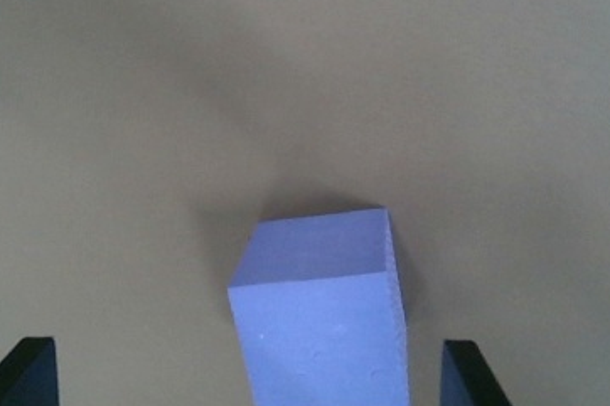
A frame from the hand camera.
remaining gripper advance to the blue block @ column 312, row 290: 7 centimeters
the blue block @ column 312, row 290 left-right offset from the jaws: 2 centimeters to the right
